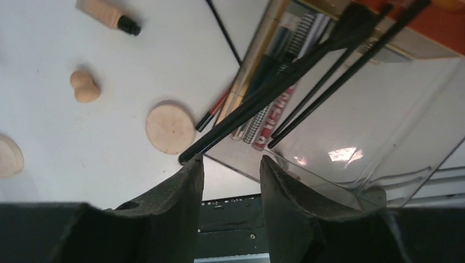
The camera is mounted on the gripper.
Compared with the jaws, is the tan disc near x=170, y=131 on the left or the right?

Left

What forward distance along the tool axis separates the fingertips from the tan disc near x=170, y=131 in metres?

0.17m

